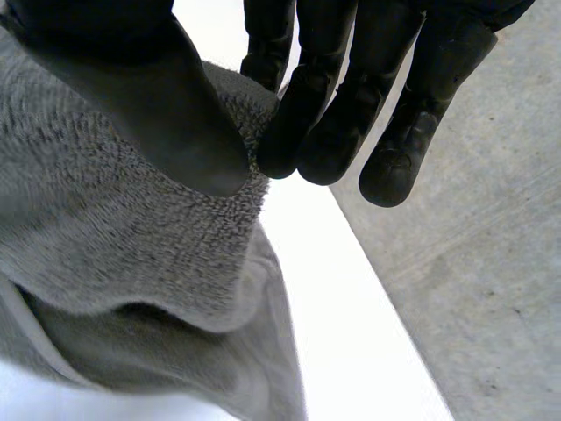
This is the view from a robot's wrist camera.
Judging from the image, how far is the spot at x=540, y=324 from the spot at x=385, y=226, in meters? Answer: 0.279
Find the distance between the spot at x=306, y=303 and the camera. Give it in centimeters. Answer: 47.9
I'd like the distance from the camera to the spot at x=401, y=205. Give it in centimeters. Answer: 65.6
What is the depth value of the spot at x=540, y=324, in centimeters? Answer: 48.6
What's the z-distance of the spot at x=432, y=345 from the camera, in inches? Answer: 22.7
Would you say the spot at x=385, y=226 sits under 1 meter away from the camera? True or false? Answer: true
